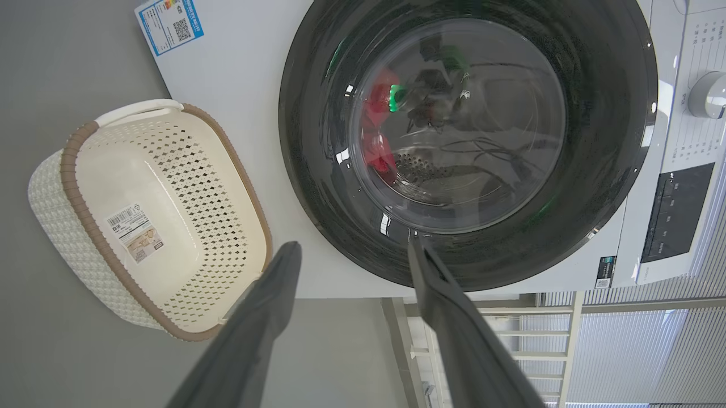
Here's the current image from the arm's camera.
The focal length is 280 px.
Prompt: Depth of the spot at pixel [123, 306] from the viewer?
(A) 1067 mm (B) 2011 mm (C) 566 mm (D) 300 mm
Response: D

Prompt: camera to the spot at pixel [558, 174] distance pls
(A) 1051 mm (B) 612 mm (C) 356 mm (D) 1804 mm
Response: C

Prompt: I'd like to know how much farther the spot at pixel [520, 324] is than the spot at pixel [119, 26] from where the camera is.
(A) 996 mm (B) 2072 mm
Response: A

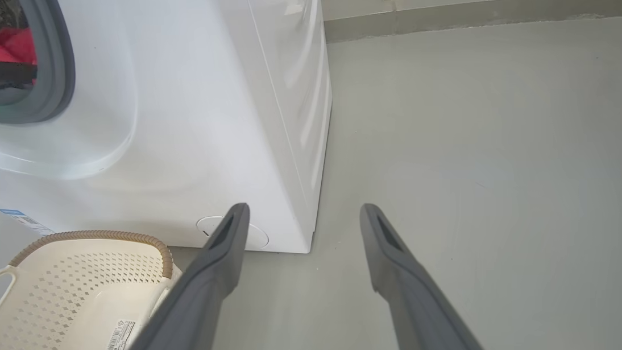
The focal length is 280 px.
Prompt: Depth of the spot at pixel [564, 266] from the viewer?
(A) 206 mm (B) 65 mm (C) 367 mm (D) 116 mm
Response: C

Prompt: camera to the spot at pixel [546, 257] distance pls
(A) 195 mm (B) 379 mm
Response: B

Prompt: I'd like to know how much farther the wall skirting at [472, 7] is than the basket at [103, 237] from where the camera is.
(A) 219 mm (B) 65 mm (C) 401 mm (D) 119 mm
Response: C

